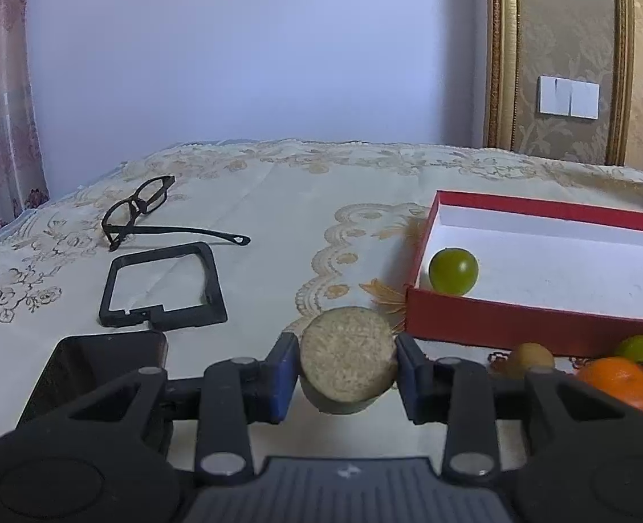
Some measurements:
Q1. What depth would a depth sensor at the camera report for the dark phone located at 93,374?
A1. 21.2cm

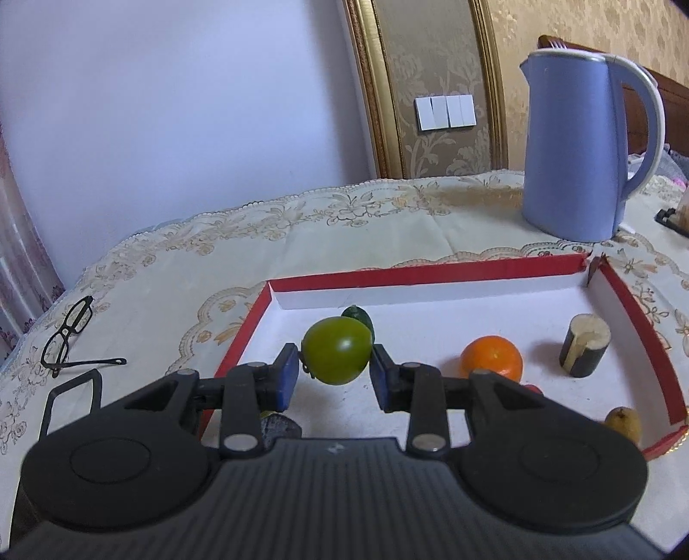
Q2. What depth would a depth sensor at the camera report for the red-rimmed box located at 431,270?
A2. 26.9cm

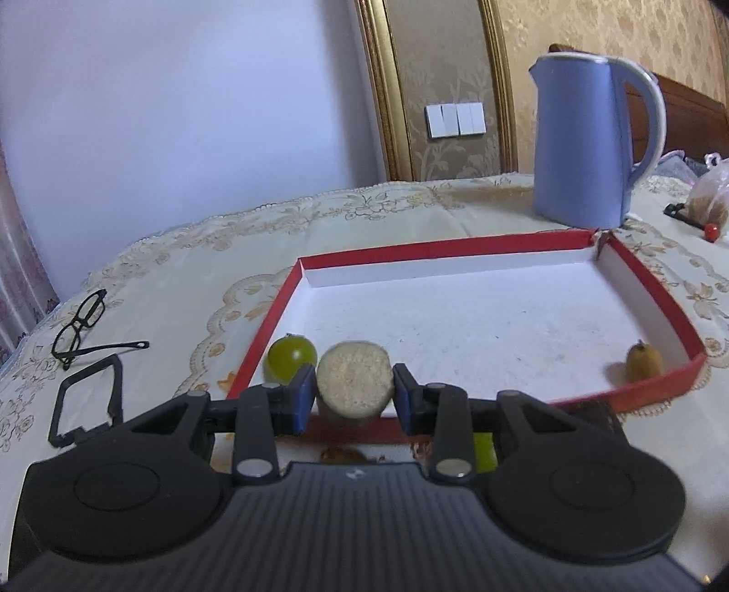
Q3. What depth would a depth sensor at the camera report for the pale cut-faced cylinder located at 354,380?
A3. 12.7cm

